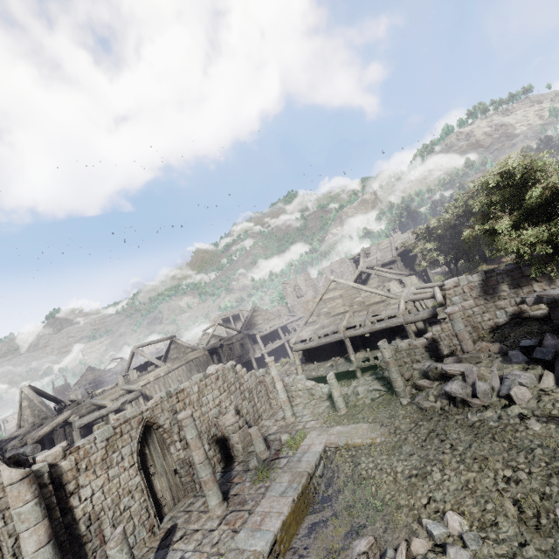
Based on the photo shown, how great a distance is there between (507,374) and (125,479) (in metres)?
15.0

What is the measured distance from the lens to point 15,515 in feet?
26.2

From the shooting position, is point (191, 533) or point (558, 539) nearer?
point (558, 539)

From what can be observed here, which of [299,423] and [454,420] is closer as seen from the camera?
[454,420]

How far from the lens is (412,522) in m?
7.73

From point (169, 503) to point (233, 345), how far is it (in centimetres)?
2708

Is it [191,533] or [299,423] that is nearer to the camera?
[191,533]

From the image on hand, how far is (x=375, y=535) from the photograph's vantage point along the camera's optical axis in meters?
7.74

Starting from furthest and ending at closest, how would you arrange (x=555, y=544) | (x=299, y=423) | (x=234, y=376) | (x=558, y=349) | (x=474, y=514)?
(x=234, y=376), (x=299, y=423), (x=558, y=349), (x=474, y=514), (x=555, y=544)

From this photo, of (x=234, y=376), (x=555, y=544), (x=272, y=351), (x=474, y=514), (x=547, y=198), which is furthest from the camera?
(x=272, y=351)

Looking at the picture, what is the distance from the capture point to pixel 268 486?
1141 cm

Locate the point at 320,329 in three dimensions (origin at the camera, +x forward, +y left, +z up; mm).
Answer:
(21969, -3192, -3948)

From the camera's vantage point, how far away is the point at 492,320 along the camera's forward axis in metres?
14.2

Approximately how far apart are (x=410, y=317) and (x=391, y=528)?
1217 cm

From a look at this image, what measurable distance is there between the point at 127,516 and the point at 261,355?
91.3 feet

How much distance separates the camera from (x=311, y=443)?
13078 mm

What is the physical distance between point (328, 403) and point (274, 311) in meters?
41.9

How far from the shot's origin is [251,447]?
1570cm

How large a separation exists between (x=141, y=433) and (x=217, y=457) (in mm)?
4620

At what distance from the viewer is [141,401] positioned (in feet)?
72.9

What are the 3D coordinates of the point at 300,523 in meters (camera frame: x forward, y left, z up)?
(9.29, -0.68, -8.11)

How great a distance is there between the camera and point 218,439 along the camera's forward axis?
49.6 feet

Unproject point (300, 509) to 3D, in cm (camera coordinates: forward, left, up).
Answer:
(979, -75, -806)
